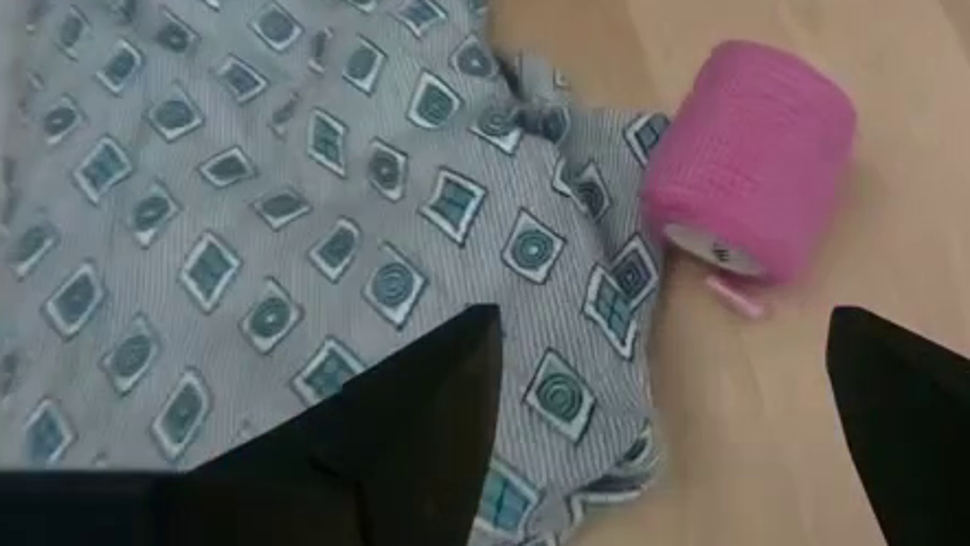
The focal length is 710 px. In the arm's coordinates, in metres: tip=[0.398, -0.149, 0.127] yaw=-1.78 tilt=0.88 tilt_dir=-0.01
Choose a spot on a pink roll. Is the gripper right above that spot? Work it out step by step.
Pink roll: pixel (753, 165)
Spot straight below the gripper: (720, 456)
Error right in the picture ≈ 0.018 m
Error up in the picture ≈ 0.061 m
Picture right, in the arm's axes = (cos(yaw), sin(yaw)) = (cos(-1.78), sin(-1.78)) = (-0.208, -0.978)
Picture up, in the arm's axes = (-sin(yaw), cos(yaw)) = (0.978, -0.208)
Move = error right × picture right + error up × picture up = 0.018 × (-0.208, -0.978) + 0.061 × (0.978, -0.208) = (0.056, -0.030) m
Target = tip + move = (0.398, -0.149) + (0.056, -0.030) = (0.454, -0.179) m
Distance to move = √(0.056² + (-0.030)²) = 0.064 m
Lined up (within 0.02 m)? 0.064 ≥ 0.02, so no
